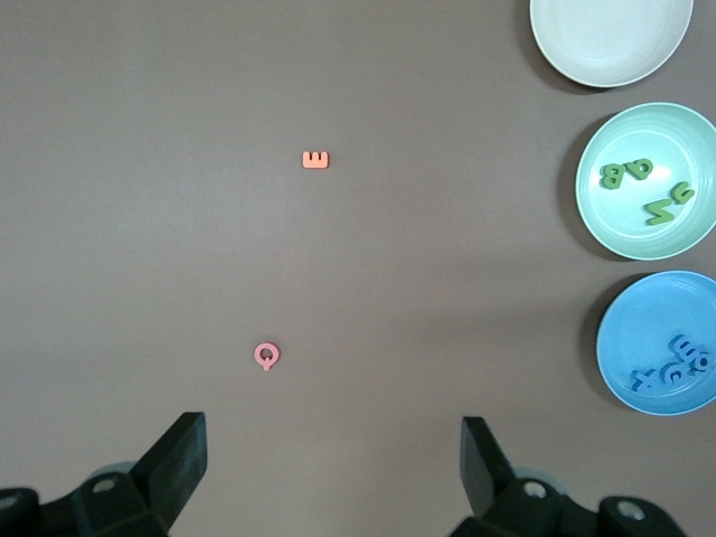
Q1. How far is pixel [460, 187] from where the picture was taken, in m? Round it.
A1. Roughly 0.57 meters.

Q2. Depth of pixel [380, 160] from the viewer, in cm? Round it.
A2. Close to 57 centimeters.

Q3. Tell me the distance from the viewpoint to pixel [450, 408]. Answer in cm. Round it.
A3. 61 centimeters from the camera.

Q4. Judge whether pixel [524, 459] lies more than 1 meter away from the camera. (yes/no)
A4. No.

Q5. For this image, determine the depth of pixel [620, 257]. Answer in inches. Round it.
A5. 23 inches from the camera.

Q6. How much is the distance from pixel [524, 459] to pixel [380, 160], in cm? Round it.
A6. Roughly 46 centimeters.

